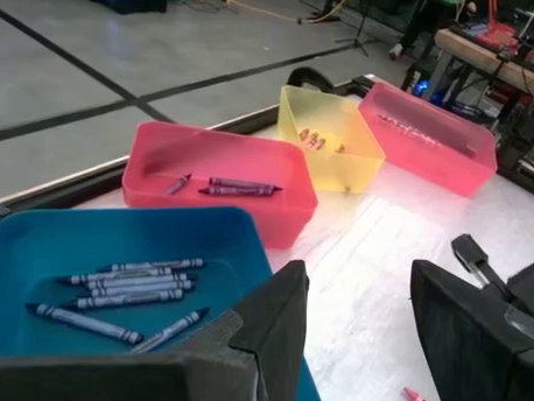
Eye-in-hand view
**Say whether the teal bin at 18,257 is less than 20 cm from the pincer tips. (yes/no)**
no

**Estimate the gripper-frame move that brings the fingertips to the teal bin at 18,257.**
left by 23.8 cm, down by 7.0 cm and forward by 15.2 cm

